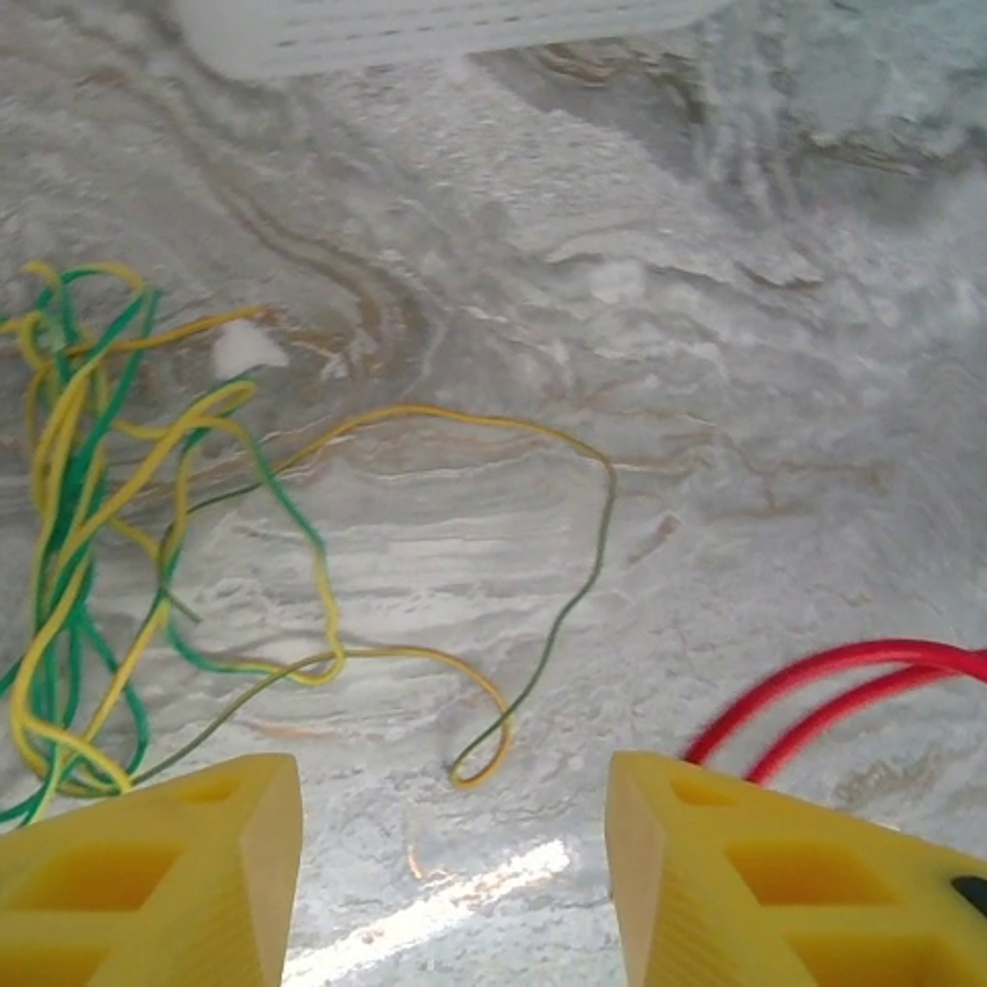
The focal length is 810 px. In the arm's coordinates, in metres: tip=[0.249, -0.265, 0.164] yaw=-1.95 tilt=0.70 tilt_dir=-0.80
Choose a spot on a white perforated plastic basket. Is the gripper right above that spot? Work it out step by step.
White perforated plastic basket: pixel (251, 40)
Going straight down, the gripper lands at: (283, 707)
Gap right in the image ≈ -0.020 m
Gap up in the image ≈ 0.202 m
Image right, in the arm's axes = (cos(yaw), sin(yaw)) = (cos(-1.95), sin(-1.95)) = (-0.370, -0.929)
Image up, in the arm's axes = (-sin(yaw), cos(yaw)) = (0.929, -0.370)
Move = gap right * image right + gap up * image up = -0.020 * (-0.370, -0.929) + 0.202 * (0.929, -0.370) = (0.195, -0.056) m
New position = tip + move = (0.249, -0.265) + (0.195, -0.056) = (0.444, -0.321) m
Distance to move = sqrt(0.195^2 + (-0.056)^2) = 0.203 m
Lined up (within 0.02 m)? 0.203 >= 0.02, so no
